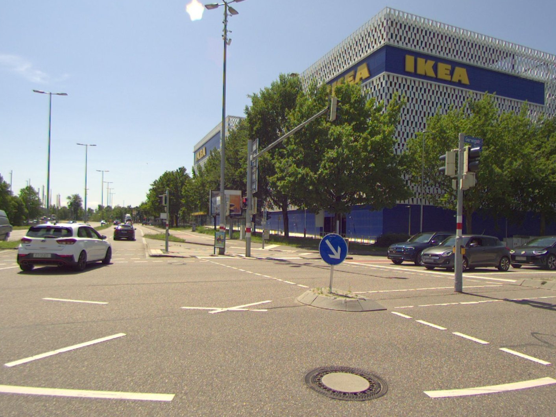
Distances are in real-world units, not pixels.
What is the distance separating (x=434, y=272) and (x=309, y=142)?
29.6 meters

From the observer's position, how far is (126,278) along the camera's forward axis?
975 centimetres

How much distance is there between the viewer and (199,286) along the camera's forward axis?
8.85m

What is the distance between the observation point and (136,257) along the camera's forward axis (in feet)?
54.6

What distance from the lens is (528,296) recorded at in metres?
8.47

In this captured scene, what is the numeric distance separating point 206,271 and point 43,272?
4.67m

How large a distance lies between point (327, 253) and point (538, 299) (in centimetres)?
456

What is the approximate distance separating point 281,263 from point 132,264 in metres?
5.69

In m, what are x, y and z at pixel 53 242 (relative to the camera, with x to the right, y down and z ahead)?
(-6.36, 0.92, 10.70)

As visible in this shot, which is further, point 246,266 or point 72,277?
point 246,266

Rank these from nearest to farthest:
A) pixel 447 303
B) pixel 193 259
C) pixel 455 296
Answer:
pixel 447 303, pixel 455 296, pixel 193 259

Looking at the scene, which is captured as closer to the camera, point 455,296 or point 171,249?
point 455,296

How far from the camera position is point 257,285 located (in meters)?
9.10

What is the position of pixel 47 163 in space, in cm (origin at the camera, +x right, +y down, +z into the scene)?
(-1988, -377, 3276)

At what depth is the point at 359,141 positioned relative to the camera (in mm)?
32839

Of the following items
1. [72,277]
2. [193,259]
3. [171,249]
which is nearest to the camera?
[72,277]

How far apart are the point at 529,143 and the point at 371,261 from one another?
3171 cm

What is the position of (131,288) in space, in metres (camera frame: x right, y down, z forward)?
(-3.30, 1.72, 8.53)

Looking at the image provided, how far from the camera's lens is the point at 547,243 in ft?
60.3

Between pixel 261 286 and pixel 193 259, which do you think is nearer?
pixel 261 286

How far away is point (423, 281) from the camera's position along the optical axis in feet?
33.7

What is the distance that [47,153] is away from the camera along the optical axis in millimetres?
32814

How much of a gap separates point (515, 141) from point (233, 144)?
3465cm
